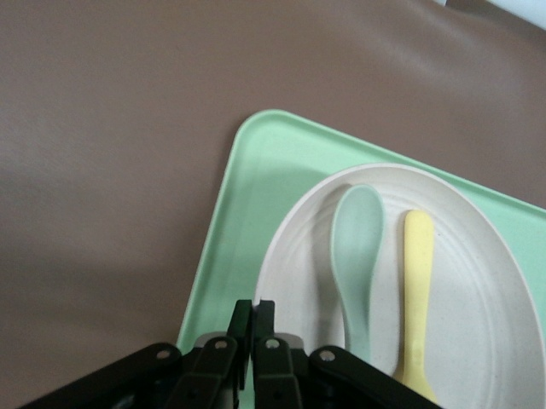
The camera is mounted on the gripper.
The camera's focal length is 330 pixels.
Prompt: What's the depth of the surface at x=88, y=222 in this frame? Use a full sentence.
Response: The surface at x=88, y=222 appears at a camera distance of 23.1 cm.

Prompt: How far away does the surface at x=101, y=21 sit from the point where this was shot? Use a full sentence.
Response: The estimated depth of the surface at x=101, y=21 from the camera is 23.7 cm.

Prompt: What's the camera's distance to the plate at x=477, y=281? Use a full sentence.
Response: The distance from the camera to the plate at x=477, y=281 comes out to 21.0 cm.

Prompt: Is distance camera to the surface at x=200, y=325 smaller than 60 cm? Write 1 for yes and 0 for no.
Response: 1

